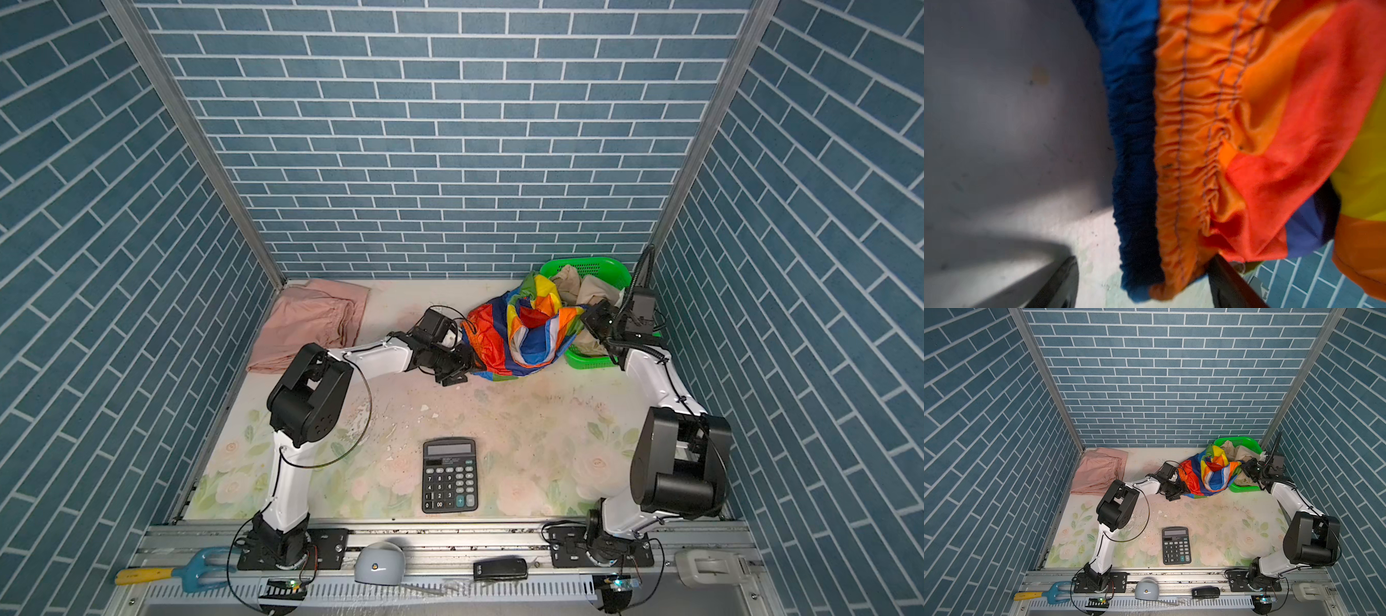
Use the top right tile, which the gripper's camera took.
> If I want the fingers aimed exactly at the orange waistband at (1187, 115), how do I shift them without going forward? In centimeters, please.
1.5 to the right, then 6.9 up
